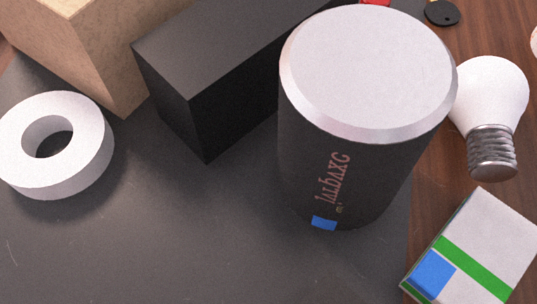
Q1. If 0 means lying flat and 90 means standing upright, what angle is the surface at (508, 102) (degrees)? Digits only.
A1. 27

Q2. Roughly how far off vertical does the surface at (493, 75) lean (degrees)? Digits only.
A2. 75

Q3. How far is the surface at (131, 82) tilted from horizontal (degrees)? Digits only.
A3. 90

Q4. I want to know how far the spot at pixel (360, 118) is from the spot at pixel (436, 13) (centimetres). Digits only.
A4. 22.3

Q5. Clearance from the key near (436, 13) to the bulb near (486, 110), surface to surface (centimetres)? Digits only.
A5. 6.2

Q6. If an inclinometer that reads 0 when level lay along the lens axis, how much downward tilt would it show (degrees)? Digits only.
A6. 61

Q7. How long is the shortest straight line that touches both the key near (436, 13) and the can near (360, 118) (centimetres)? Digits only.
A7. 12.1

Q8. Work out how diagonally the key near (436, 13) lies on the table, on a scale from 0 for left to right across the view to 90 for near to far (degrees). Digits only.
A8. 76

